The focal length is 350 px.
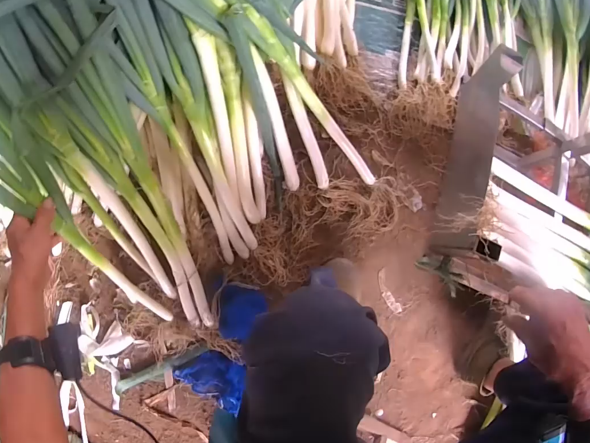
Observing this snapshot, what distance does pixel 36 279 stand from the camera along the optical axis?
34.0 cm

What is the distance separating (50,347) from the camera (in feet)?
1.028

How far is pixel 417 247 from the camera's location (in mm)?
727

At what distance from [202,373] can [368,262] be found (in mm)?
424

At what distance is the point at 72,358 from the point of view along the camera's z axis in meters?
0.313

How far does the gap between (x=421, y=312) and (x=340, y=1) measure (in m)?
0.685

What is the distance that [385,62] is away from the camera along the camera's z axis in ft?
2.444

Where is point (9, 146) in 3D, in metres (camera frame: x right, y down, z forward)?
(-0.363, -0.109, 0.341)

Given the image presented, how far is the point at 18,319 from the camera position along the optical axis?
298 mm

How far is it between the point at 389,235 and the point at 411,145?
199 mm

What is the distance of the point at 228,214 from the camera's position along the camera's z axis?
66.6 centimetres

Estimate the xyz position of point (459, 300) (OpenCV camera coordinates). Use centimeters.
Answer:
(37.6, 16.0, 70.7)

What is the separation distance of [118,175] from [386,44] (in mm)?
669

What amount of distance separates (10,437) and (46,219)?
29.6cm

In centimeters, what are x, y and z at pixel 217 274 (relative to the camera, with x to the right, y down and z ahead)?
(-15.8, 11.0, 70.3)

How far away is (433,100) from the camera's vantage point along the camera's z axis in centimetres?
70.0

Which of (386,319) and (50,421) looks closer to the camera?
(50,421)

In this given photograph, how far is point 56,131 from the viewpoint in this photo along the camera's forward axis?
1.537 feet

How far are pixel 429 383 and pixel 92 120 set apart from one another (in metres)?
0.861
